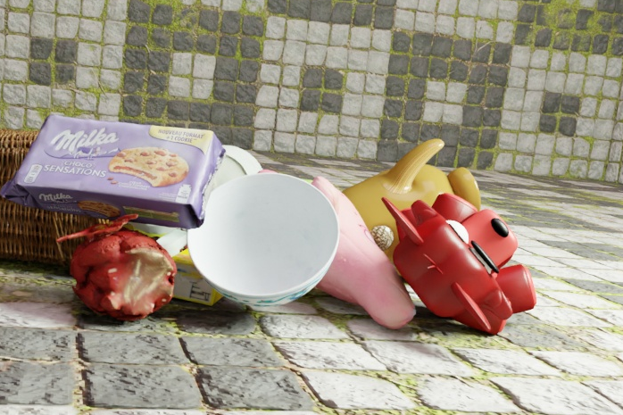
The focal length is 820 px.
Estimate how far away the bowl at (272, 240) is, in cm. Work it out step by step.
Edge pixels: (188, 240), (338, 240)
Actual size ≈ 14.7 cm
Size in pixels = 338 − 188 = 150 px
Distance = focal length × actual size / size in pixels = 820 × 14.7 / 150 = 80.4 cm
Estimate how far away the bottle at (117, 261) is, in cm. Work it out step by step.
Edge pixels: (74, 292), (172, 258)
Actual size ≈ 9.6 cm
Size in pixels = √((172 − 74)² + (292 − 258)²) = 104 px
Distance = focal length × actual size / size in pixels = 820 × 9.6 / 104 = 75.7 cm
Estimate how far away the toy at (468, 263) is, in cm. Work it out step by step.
Edge pixels: (385, 198), (481, 331)
Actual size ≈ 16.5 cm
Size in pixels = √((481 − 385)² + (331 − 198)²) = 164 px
Distance = focal length × actual size / size in pixels = 820 × 16.5 / 164 = 82.5 cm
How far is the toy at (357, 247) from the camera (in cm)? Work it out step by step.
Edge pixels: (312, 181), (407, 324)
Actual size ≈ 18.2 cm
Size in pixels = √((407 − 312)² + (324 − 181)²) = 172 px
Distance = focal length × actual size / size in pixels = 820 × 18.2 / 172 = 86.8 cm
